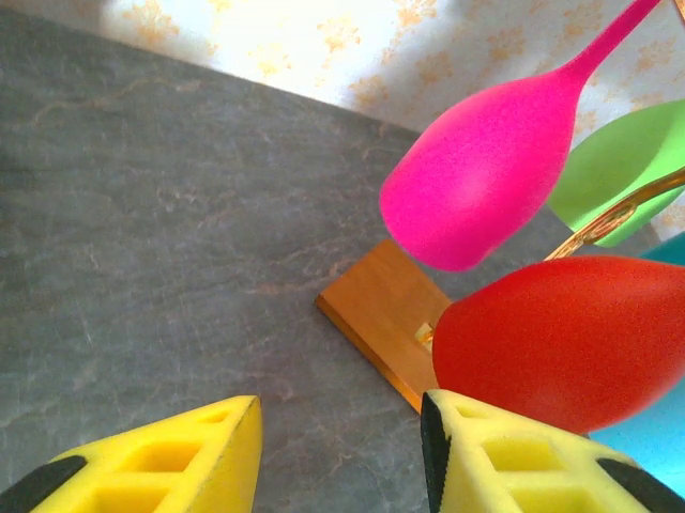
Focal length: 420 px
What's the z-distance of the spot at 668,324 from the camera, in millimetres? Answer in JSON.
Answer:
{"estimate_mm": 146}
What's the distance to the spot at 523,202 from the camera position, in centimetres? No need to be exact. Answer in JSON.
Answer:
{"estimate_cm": 21}
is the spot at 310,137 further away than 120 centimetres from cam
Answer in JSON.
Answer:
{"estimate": false}
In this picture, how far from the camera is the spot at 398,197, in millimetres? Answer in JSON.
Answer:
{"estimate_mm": 244}
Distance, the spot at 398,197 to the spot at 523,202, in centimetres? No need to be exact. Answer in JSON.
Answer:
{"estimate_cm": 7}
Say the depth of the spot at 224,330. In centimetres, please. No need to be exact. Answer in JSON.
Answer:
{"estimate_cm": 37}
